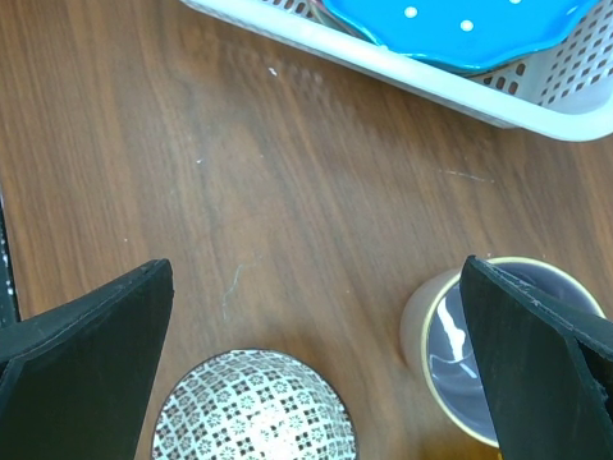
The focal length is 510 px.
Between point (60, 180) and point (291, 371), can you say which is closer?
point (291, 371)

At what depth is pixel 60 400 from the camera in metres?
0.09

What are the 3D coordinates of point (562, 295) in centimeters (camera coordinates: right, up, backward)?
(12.2, -3.1, -23.8)

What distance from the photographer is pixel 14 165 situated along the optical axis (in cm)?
38.7

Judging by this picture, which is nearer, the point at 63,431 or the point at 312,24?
the point at 63,431

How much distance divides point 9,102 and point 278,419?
325mm

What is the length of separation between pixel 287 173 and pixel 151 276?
24.1 cm

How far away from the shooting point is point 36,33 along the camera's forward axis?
40.2cm

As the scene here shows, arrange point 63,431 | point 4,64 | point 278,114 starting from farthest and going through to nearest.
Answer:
point 4,64
point 278,114
point 63,431

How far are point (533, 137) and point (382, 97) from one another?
4.42 inches

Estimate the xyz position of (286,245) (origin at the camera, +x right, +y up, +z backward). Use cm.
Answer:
(-1.4, -1.1, -35.9)

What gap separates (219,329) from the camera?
35.5 cm

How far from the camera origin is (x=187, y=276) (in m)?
0.36

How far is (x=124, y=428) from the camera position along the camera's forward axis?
11.7cm

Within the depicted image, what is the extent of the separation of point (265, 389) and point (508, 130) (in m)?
0.24

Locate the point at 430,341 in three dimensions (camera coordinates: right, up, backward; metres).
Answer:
(0.083, -0.075, -0.338)

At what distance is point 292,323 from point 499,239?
15.5cm

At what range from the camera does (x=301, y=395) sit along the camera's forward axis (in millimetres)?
268

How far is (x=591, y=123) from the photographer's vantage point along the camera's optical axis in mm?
246

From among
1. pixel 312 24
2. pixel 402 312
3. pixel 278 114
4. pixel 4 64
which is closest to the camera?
pixel 312 24

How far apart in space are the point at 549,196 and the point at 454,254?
0.260 ft

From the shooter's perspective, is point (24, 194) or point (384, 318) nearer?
point (384, 318)

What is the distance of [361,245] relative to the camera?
13.94 inches
